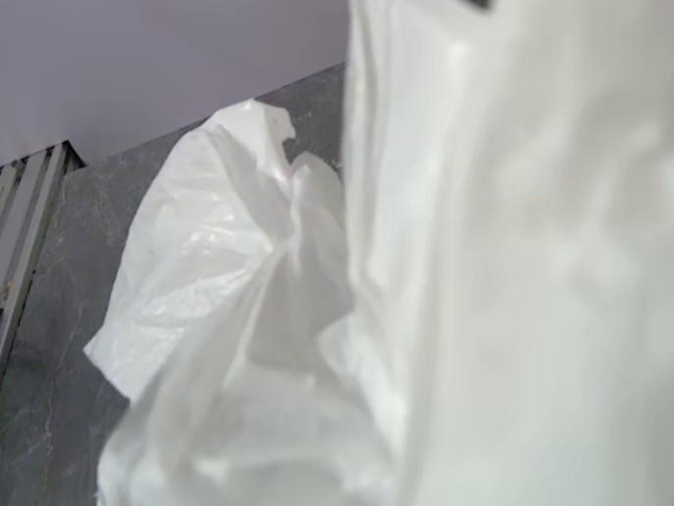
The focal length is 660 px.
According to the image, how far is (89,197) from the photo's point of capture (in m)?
0.700

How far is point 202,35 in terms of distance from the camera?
0.703 m

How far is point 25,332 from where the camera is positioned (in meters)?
0.597

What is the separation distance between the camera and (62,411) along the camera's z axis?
0.527m

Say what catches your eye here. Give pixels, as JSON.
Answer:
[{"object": "raised loop handle", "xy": [573, 144]}]

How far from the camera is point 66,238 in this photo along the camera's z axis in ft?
2.182

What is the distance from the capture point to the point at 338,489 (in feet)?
0.329

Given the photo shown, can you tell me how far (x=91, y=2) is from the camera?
671mm

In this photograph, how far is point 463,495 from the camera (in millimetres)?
69
